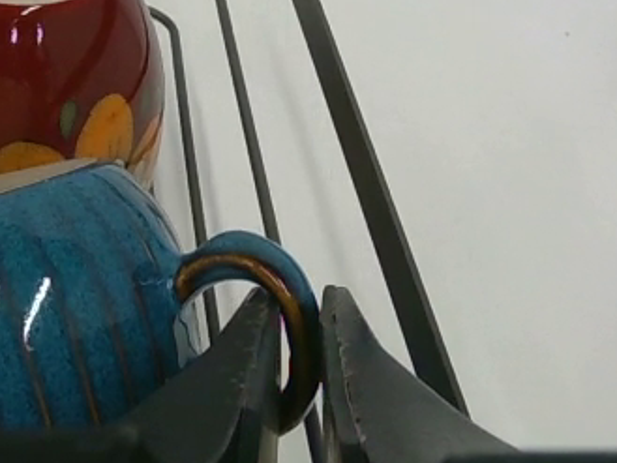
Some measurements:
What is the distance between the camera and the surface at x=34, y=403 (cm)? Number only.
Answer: 11.6
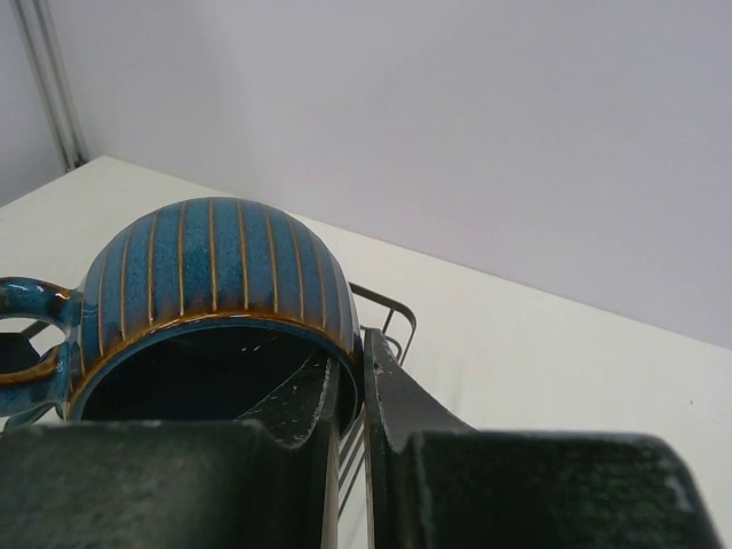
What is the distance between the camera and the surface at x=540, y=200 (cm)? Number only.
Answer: 55.4
